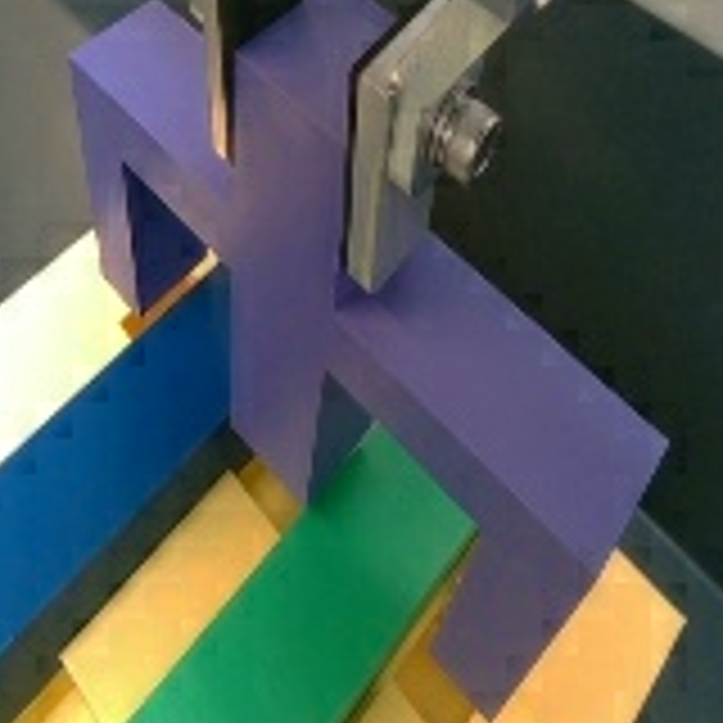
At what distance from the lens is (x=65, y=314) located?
255 millimetres

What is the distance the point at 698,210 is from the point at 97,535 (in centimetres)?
22.3

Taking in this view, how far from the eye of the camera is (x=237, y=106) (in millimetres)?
136

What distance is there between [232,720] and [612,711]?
0.12 metres

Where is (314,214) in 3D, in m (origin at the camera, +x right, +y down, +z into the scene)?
(-0.009, -0.021, 0.135)

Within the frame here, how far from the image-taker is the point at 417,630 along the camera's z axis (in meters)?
0.22

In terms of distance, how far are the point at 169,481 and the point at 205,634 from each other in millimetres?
37

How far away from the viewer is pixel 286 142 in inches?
5.15

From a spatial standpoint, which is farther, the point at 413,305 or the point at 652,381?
the point at 652,381

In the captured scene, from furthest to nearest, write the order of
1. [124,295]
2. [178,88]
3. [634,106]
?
1. [634,106]
2. [124,295]
3. [178,88]

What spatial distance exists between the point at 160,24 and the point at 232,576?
127 millimetres

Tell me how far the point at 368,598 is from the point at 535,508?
0.08 m

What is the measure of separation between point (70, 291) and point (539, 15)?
0.651 feet

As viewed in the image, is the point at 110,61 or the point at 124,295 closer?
the point at 110,61

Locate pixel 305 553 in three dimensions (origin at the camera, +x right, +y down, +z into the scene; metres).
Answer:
(-0.016, 0.041, 0.202)

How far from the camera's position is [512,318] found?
0.497ft

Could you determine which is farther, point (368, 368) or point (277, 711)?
point (277, 711)

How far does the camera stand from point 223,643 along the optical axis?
0.617 feet

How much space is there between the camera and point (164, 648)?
0.21 m

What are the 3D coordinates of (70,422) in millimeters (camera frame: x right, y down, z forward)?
(-89, 14, 207)

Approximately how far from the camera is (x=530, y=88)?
0.29 m

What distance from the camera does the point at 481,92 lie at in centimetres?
30.6

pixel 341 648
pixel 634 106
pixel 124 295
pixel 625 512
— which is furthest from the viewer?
pixel 634 106
